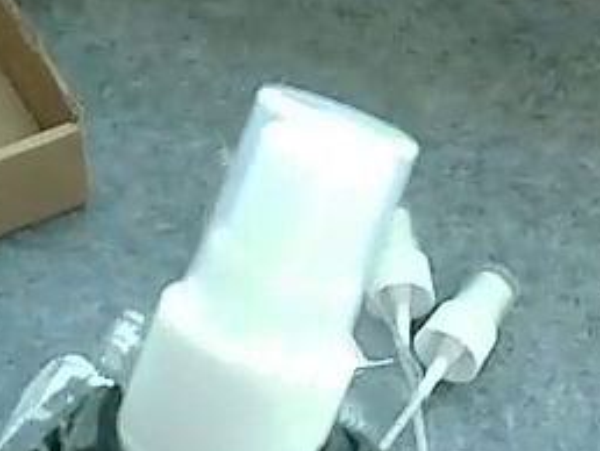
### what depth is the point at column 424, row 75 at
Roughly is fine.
43 centimetres

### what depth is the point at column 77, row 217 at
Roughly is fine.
38 centimetres

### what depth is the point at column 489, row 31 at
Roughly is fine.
45 centimetres

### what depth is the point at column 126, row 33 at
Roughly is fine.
44 centimetres

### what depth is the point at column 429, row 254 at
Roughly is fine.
38 centimetres

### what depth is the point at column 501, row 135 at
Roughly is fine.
42 centimetres

